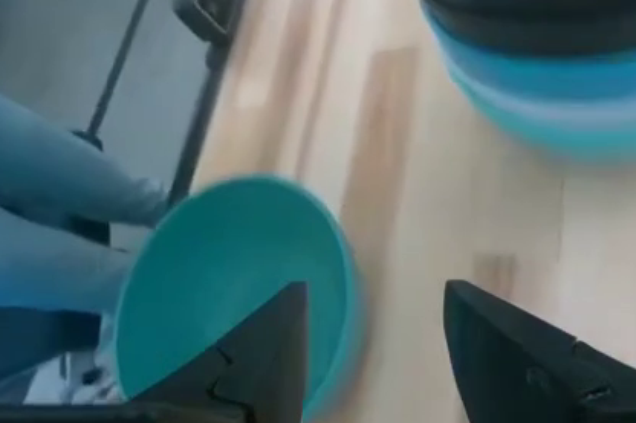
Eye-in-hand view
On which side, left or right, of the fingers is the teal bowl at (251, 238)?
Measured against the claw, the teal bowl at (251, 238) lies left.

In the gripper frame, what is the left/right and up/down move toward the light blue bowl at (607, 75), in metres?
The alignment correction needed for the light blue bowl at (607, 75) in the end effector's frame is 0.082 metres to the right and 0.041 metres up.

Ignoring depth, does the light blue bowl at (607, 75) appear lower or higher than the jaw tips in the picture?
In the picture, the light blue bowl at (607, 75) appears higher than the jaw tips.

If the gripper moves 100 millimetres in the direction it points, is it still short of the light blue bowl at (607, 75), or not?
No

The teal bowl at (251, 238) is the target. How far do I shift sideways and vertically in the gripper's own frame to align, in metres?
Aligning the claw with the teal bowl at (251, 238) in the tool frame takes 0.061 metres to the left and 0.072 metres down.

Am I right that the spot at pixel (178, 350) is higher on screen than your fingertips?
No.

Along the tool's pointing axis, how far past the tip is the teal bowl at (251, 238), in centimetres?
Projected onto the approach axis, the distance from the fingertips to the teal bowl at (251, 238) comes to 19.6 centimetres.

